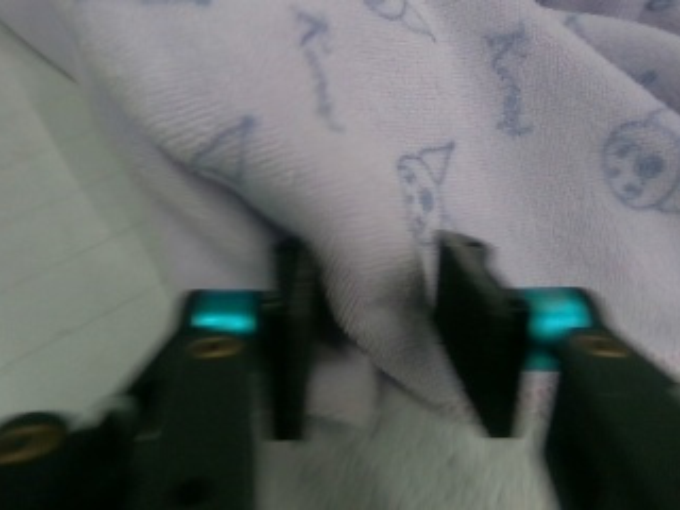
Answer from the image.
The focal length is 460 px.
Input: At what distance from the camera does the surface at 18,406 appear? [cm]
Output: 9.8 centimeters.
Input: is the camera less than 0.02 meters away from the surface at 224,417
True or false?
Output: False.
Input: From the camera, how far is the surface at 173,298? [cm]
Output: 10.7 centimeters.
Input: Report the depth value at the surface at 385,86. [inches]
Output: 4.6 inches.
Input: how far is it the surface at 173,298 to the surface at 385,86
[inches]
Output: 2.9 inches.
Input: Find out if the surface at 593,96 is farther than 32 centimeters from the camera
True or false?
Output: False.
